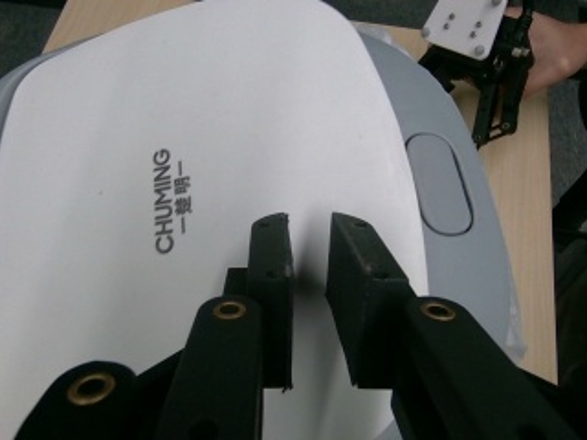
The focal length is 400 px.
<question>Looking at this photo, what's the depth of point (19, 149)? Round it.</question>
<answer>Around 14 cm</answer>
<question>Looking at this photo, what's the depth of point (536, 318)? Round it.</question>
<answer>Around 38 cm</answer>
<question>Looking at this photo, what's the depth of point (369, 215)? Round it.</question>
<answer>Around 11 cm</answer>
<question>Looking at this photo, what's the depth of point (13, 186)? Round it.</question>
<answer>Around 14 cm</answer>
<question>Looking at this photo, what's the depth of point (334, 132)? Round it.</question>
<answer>Around 12 cm</answer>
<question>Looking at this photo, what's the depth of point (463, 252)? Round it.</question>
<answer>Around 14 cm</answer>
